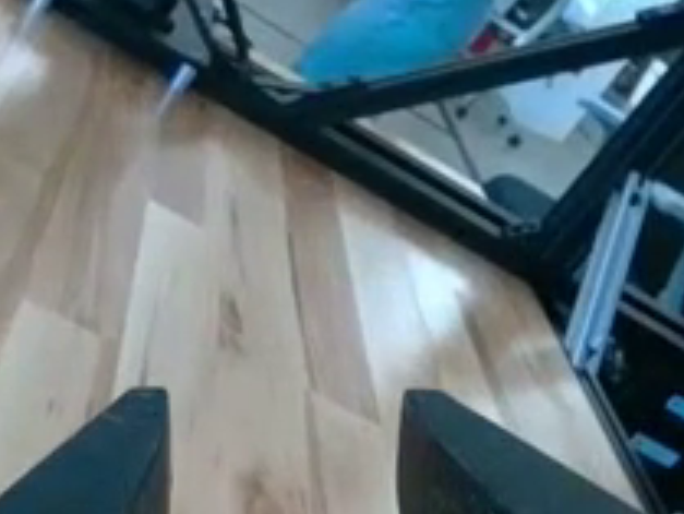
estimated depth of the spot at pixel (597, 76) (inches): 30
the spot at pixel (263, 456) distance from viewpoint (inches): 17
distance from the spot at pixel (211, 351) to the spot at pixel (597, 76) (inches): 16
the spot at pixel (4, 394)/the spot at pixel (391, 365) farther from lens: spot at pixel (391, 365)
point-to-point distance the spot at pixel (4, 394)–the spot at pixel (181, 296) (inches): 6
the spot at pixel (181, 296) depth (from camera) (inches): 19
